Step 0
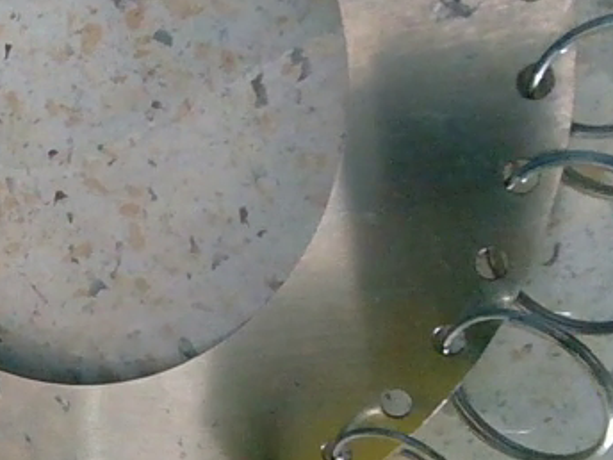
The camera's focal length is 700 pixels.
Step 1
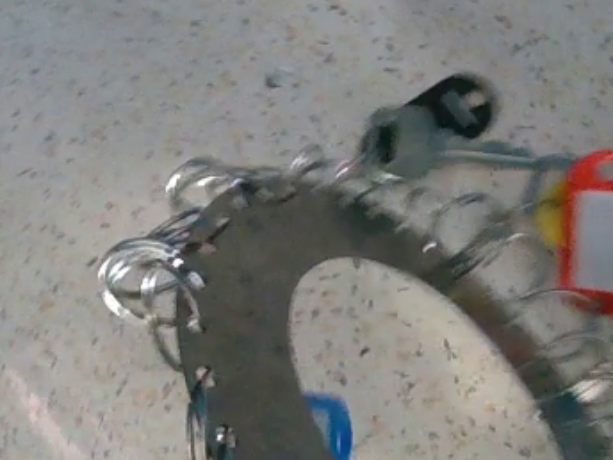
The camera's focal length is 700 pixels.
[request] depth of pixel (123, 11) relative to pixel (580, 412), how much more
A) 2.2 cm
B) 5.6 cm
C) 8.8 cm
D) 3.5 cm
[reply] B
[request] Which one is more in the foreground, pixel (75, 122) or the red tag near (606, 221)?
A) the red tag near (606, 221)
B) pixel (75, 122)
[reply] A
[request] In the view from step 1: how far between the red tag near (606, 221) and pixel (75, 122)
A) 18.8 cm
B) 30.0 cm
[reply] A
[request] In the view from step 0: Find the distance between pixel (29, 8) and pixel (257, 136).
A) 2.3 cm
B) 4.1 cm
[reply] B
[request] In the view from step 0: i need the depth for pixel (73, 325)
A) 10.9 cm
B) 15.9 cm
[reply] A
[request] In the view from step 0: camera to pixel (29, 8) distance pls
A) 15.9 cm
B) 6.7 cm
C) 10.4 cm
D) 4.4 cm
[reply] C
